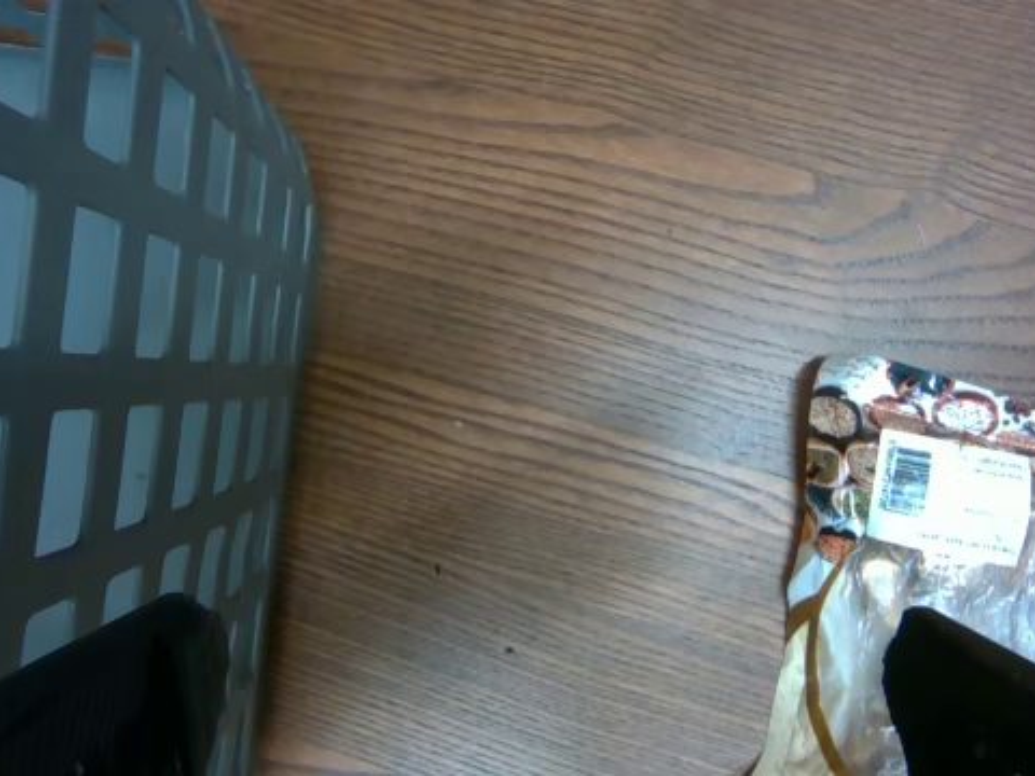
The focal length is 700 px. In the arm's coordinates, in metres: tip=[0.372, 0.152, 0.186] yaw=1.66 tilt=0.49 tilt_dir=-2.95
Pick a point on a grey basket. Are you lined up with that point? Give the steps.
Grey basket: at (126, 518)
Where the gripper would land: (570, 486)
Offset right in the image: about -0.098 m
Offset up in the image: about 0.006 m (as if seen from straight overhead; perspective puts the point's pixel below the landing spot)
Image right, in the arm's axes = (cos(yaw), sin(yaw)) = (cos(1.66), sin(1.66)) = (-0.089, 0.996)
Image up, in the arm's axes = (-sin(yaw), cos(yaw)) = (-0.996, -0.089)
Move = offset right * image right + offset up * image up = -0.098 * (-0.089, 0.996) + 0.006 * (-0.996, -0.089) = (0.003, -0.098) m
New position = tip + move = (0.372, 0.152) + (0.003, -0.098) = (0.375, 0.054) m
Distance to move = sqrt(0.003^2 + (-0.098)^2) = 0.098 m
Lined up (within 0.02 m)? 0.098 >= 0.02, so no
